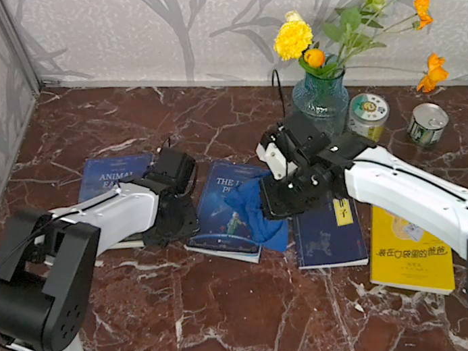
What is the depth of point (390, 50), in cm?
120.7
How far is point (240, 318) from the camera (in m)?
0.877
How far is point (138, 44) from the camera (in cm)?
118.5
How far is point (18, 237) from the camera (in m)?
0.506
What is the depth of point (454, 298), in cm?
89.1
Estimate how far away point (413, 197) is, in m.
0.564
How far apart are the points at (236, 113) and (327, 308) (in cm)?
49.3
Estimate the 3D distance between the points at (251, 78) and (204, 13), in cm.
22.3
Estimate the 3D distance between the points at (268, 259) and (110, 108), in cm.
53.7
